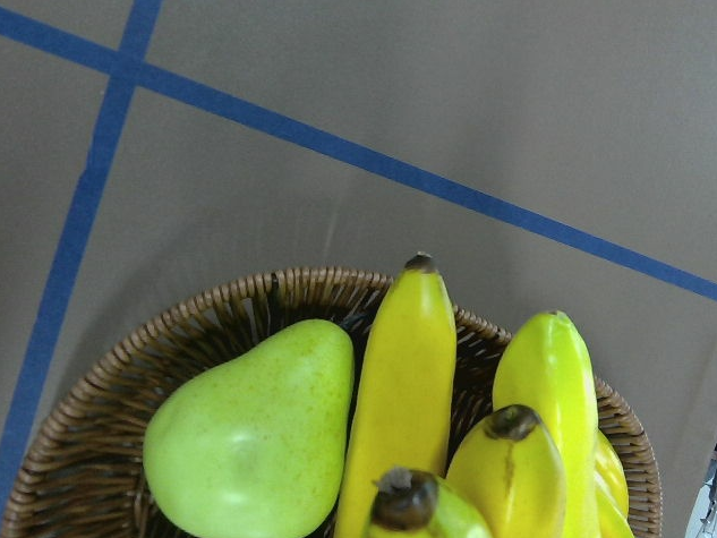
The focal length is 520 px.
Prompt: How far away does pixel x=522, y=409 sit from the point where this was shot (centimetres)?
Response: Looks like 16.5 centimetres.

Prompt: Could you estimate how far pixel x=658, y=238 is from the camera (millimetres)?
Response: It's about 309 millimetres away.

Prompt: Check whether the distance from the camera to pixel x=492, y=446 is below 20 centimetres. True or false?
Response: True

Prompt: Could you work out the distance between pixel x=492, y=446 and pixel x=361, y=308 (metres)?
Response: Straight line: 0.085 metres.

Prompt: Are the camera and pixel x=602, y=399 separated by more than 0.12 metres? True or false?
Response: True

